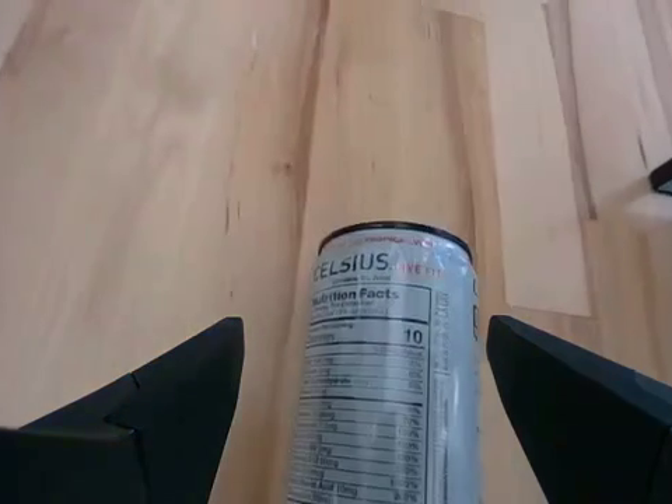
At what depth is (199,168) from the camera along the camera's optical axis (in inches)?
7.52

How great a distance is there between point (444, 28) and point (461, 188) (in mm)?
104

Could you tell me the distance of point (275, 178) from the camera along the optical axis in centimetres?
19.7

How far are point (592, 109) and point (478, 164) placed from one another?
9.0cm

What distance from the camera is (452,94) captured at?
0.238m

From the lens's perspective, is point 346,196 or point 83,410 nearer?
point 83,410

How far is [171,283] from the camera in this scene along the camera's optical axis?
0.559 ft

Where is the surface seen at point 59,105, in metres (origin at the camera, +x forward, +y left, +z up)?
(0.188, 0.116, 0.062)

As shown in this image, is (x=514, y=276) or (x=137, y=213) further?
(x=514, y=276)

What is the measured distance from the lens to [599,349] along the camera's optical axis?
199 mm

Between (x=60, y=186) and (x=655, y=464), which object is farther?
(x=60, y=186)

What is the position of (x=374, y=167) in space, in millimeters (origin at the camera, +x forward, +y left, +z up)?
(210, -18, 39)

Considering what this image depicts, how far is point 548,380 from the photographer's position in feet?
0.274

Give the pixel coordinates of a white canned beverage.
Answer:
(388, 367)

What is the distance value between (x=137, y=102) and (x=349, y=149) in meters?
0.095

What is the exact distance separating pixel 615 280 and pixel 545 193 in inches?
2.04

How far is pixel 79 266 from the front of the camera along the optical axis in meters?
0.165

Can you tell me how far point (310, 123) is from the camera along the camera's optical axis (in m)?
0.212
